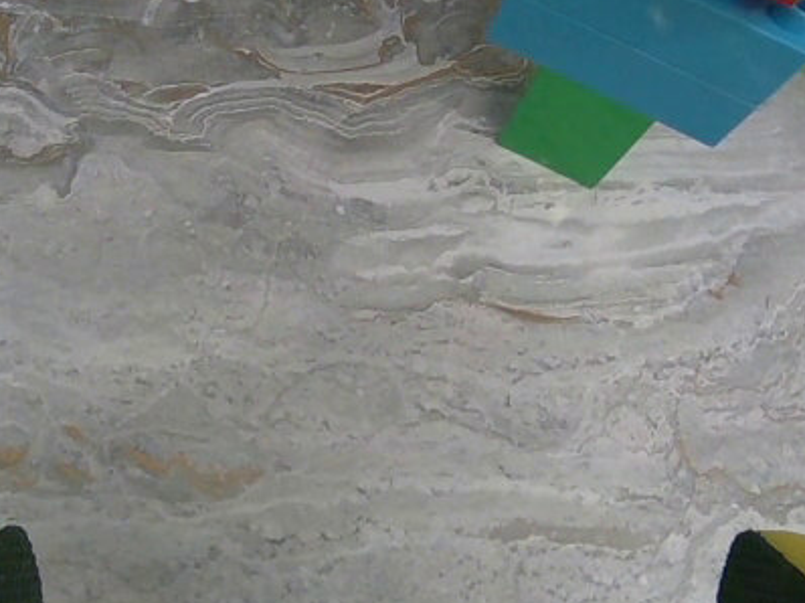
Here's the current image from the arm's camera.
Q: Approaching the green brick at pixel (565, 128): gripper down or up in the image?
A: up
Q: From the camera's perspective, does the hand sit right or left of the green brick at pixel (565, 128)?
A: left
